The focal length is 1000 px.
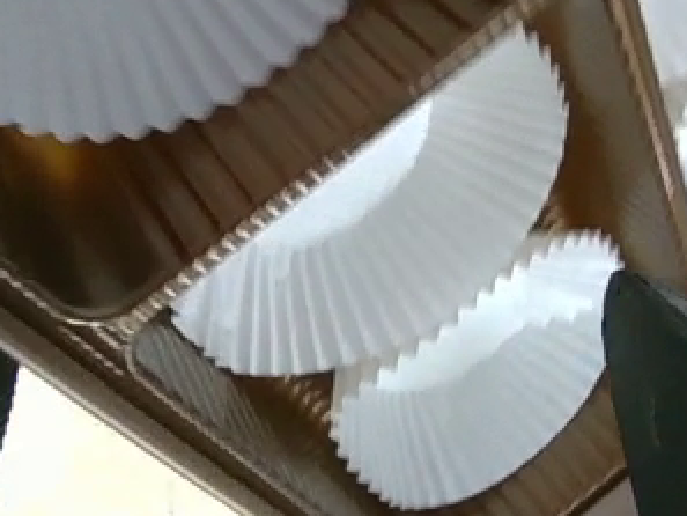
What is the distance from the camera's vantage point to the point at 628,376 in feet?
0.463

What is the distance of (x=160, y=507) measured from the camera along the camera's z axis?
10.16 inches

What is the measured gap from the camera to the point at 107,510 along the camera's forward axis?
24.7 cm

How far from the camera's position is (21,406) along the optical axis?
212mm
